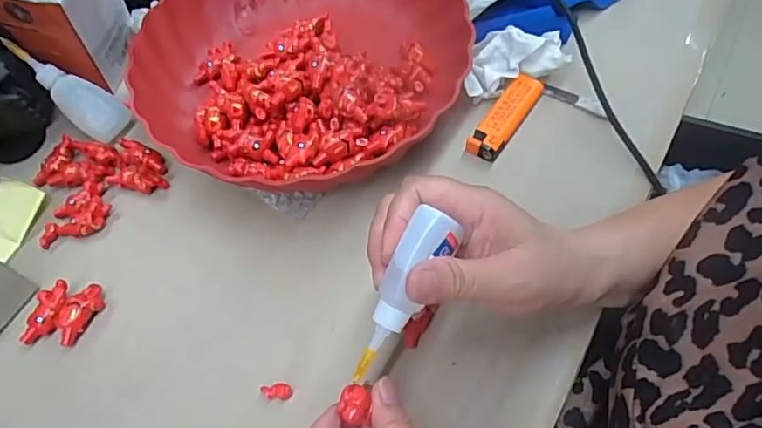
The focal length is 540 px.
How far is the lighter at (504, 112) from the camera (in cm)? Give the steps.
Edges: (533, 77), (476, 156)
Real span: about 7.2 cm
Apparent span = sqrt((533 - 476)^2 + (156 - 77)^2) = 97 px
Distance from the camera = focal length * real span / apparent span = 540 * 7.2 / 97 = 40.1 cm
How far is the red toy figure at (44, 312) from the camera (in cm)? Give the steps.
Edges: (57, 280), (33, 344)
Real span: about 4.4 cm
Apparent span = sqrt((57 - 33)^2 + (344 - 280)^2) = 68 px
Distance from the camera = focal length * real span / apparent span = 540 * 4.4 / 68 = 34.9 cm
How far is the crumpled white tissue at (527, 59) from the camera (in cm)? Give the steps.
Edges: (464, 83), (562, 43)
Real span: about 8.0 cm
Apparent span = sqrt((562 - 464)^2 + (83 - 43)^2) = 106 px
Distance from the camera = focal length * real span / apparent span = 540 * 8.0 / 106 = 40.8 cm
